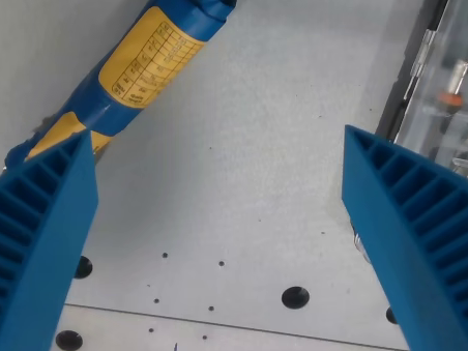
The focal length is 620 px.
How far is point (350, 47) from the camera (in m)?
0.336
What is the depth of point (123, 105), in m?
0.312
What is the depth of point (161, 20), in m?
0.298
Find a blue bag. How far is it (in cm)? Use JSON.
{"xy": [145, 59], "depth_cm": 30.2}
